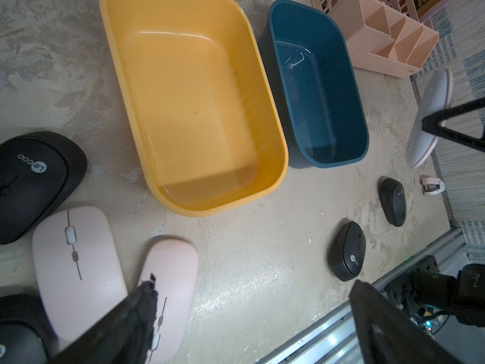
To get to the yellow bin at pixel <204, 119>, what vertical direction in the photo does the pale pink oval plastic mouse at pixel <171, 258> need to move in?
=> Up
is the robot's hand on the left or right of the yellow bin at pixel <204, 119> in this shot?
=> Right
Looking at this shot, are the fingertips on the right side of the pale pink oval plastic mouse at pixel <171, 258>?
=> Yep
